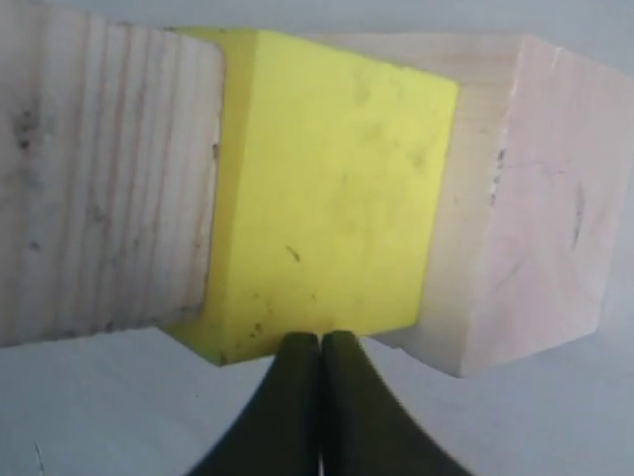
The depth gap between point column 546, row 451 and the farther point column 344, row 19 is 5.4 cm.
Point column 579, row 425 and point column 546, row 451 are 1.6 cm apart.
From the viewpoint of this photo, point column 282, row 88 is 10.5 cm away.
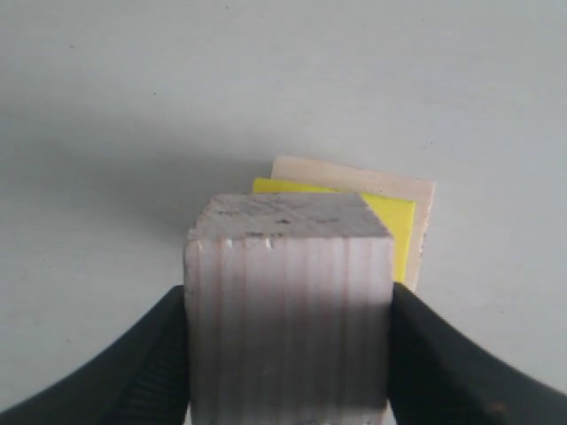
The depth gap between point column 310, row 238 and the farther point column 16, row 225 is 24.9 cm.
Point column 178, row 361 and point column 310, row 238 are 3.9 cm apart.
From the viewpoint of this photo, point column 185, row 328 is 10.1 cm away.
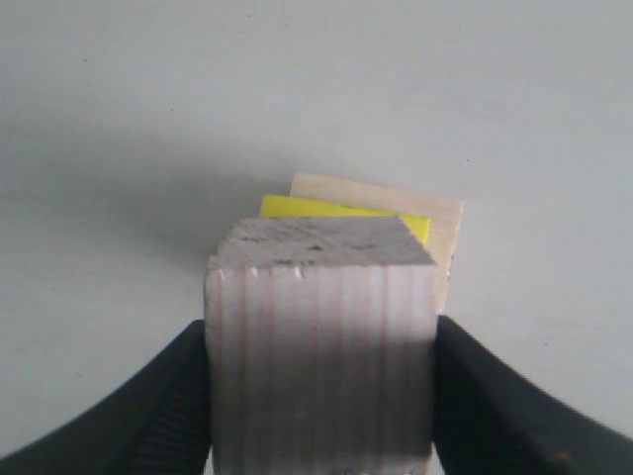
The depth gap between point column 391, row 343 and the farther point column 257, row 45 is 21.9 cm.
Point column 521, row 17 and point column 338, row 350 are 26.6 cm apart.
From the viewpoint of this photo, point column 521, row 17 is 28.9 cm away.
